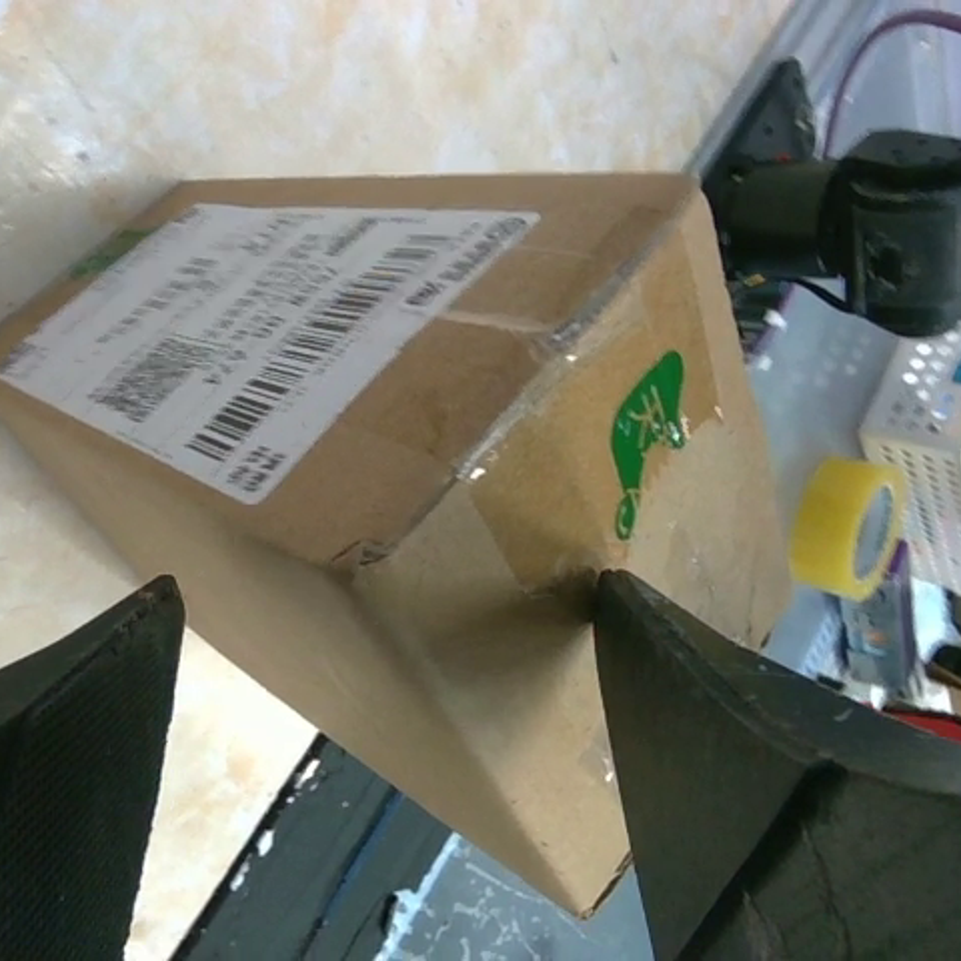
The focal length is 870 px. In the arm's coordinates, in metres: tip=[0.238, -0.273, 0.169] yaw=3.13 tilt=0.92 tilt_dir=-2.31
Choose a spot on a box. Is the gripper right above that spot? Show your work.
Box: at (375, 389)
Where the gripper would land: (392, 592)
Error right in the picture ≈ 0.004 m
Error up in the picture ≈ 0.034 m
Picture right, in the arm's axes = (cos(yaw), sin(yaw)) = (cos(3.13), sin(3.13)) = (-1.000, 0.012)
Picture up, in the arm's axes = (-sin(yaw), cos(yaw)) = (-0.012, -1.000)
Move = error right × picture right + error up × picture up = 0.004 × (-1.000, 0.012) + 0.034 × (-0.012, -1.000) = (-0.004, -0.034) m
Goal = tip + move = (0.238, -0.273) + (-0.004, -0.034) = (0.234, -0.307) m
Distance to move = √((-0.004)² + (-0.034)²) = 0.034 m
Lined up (within 0.02 m)? 0.034 ≥ 0.02, so no
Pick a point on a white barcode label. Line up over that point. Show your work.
White barcode label: at (221, 341)
Where the gripper would land: (392, 592)
Error right in the picture ≈ 0.004 m
Error up in the picture ≈ 0.040 m
Picture right, in the arm's axes = (cos(yaw), sin(yaw)) = (cos(3.13), sin(3.13)) = (-1.000, 0.012)
Picture up, in the arm's axes = (-sin(yaw), cos(yaw)) = (-0.012, -1.000)
Move = error right × picture right + error up × picture up = 0.004 × (-1.000, 0.012) + 0.040 × (-0.012, -1.000) = (-0.004, -0.040) m
Goal = tip + move = (0.238, -0.273) + (-0.004, -0.040) = (0.234, -0.313) m
Distance to move = √((-0.004)² + (-0.040)²) = 0.040 m
Lined up to begin with (within 0.02 m)? 0.040 ≥ 0.02, so no
